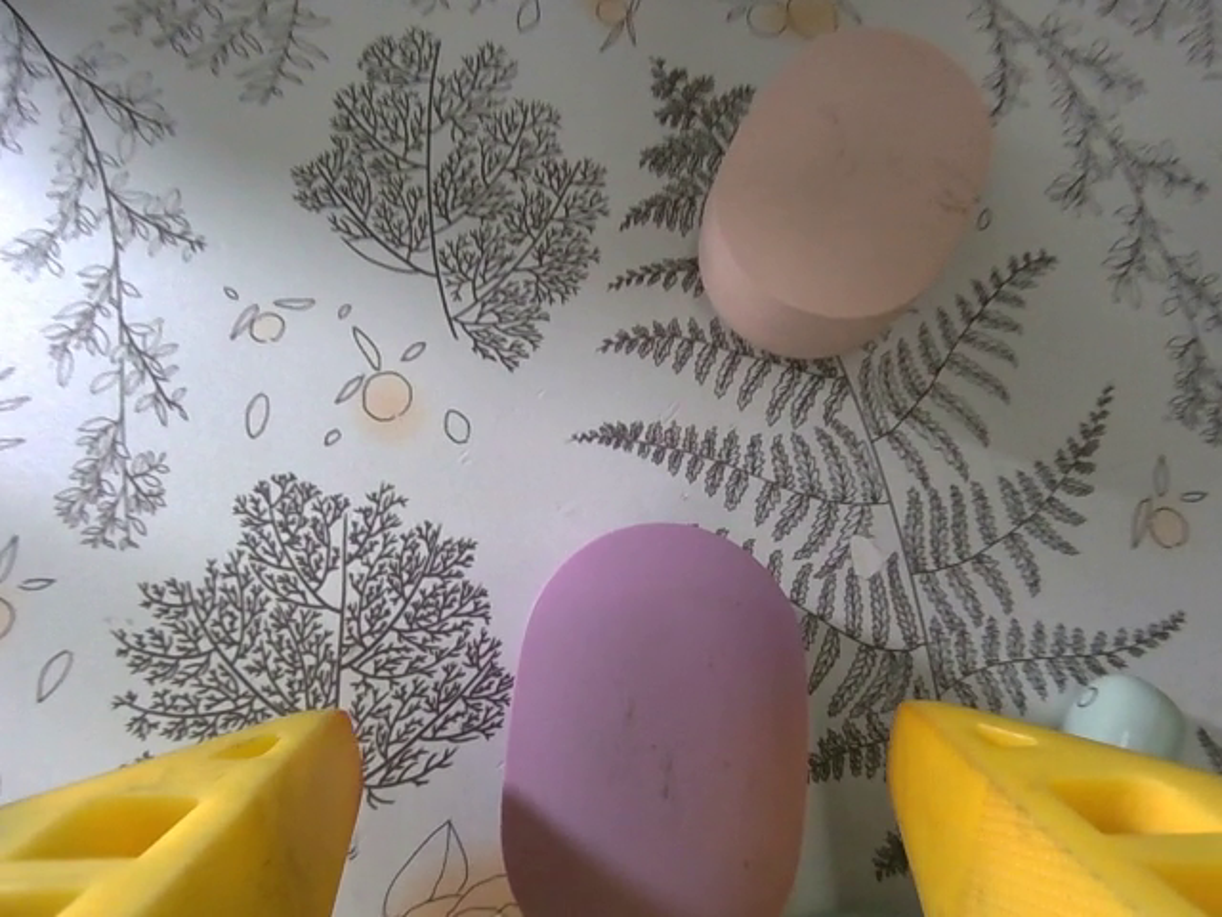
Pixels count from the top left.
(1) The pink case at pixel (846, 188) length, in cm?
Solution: 6.0 cm
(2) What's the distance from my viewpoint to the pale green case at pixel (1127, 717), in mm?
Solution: 115 mm
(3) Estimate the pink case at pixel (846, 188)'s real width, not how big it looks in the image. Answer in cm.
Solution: 4.0 cm
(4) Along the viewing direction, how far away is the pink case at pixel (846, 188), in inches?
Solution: 4.7 in
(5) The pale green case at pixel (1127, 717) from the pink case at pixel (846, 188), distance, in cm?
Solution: 9.4 cm
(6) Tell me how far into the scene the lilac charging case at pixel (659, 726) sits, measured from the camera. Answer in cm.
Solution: 9.9 cm
